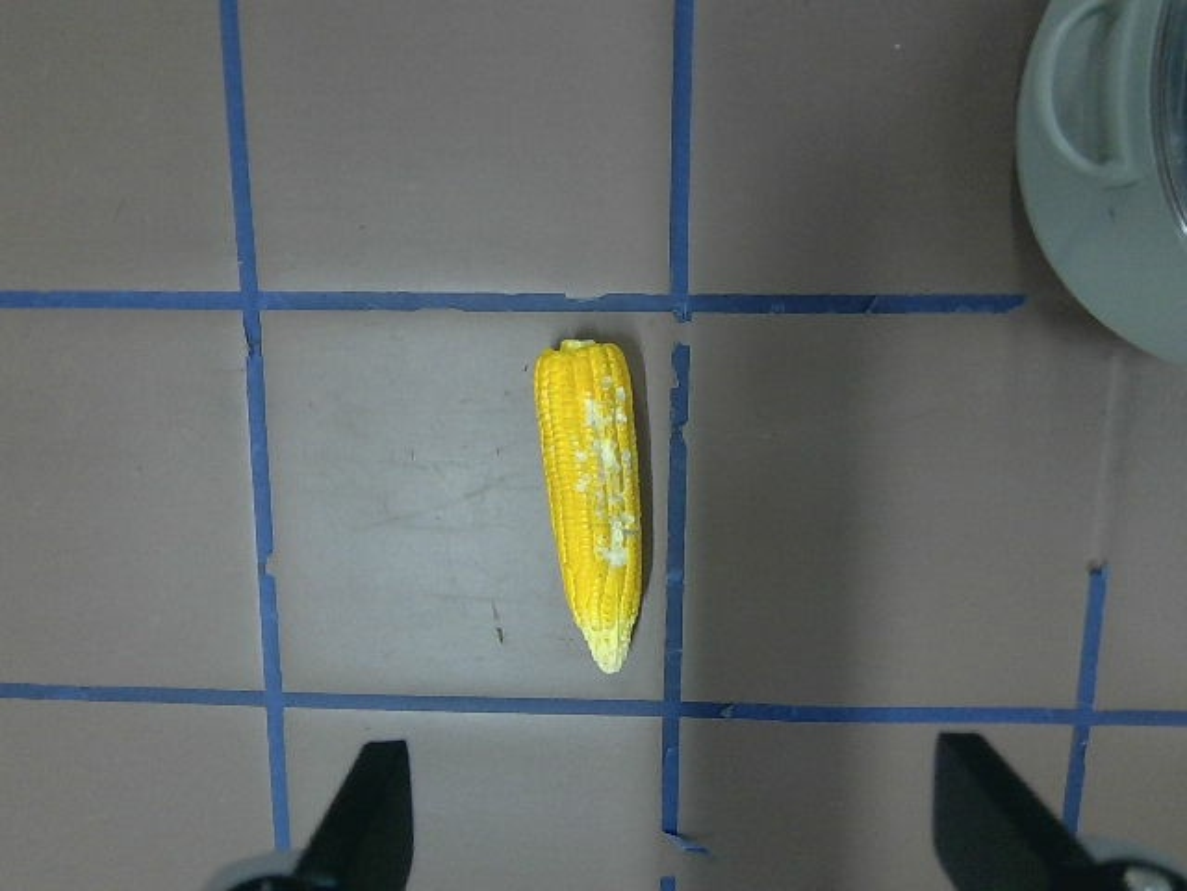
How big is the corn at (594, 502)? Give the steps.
Real size ≈ 19.1 cm
Edge pixels: (578, 341), (611, 673)
Apparent size = √((611 − 578)² + (673 − 341)²) = 334 px
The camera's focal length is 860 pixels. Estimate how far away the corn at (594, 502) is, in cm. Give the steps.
Depth = focal length × real size ÷ apparent size = 860 × 19.1 ÷ 334 = 49.2 cm
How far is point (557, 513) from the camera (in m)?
0.466
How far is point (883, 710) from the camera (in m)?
0.508
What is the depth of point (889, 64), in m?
0.442
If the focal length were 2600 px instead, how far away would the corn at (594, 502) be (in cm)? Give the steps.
Depth = focal length × real size ÷ apparent size = 2600 × 19.1 ÷ 334 = 148.7 cm
